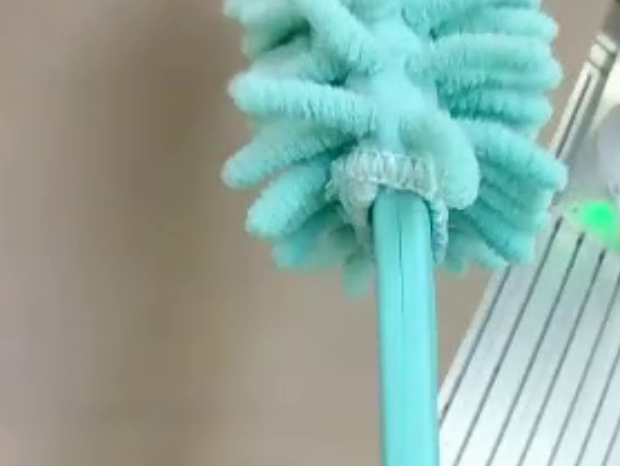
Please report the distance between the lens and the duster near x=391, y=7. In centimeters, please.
13.6 cm

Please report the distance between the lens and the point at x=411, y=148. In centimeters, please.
12.9 cm

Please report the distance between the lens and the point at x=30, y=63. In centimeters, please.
48.0 cm

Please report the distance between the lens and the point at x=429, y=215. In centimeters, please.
13.2 cm

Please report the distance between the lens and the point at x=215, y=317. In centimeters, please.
48.0 cm

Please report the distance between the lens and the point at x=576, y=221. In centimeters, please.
76.7 cm

